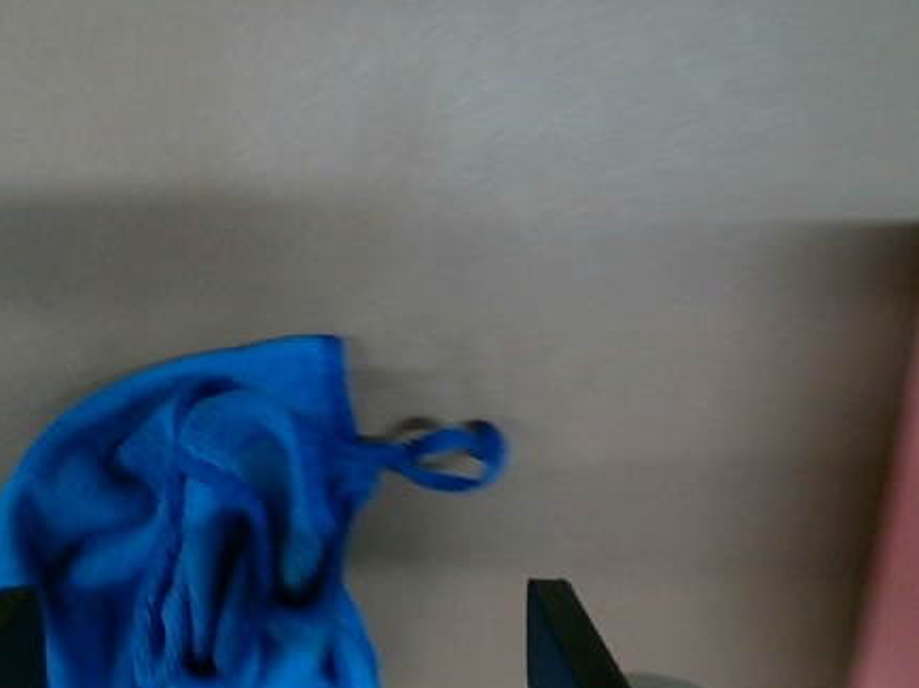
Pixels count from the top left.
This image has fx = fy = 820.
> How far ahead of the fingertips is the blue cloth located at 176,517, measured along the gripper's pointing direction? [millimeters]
29 mm.
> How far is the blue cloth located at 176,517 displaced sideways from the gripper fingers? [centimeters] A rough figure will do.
3 cm left.
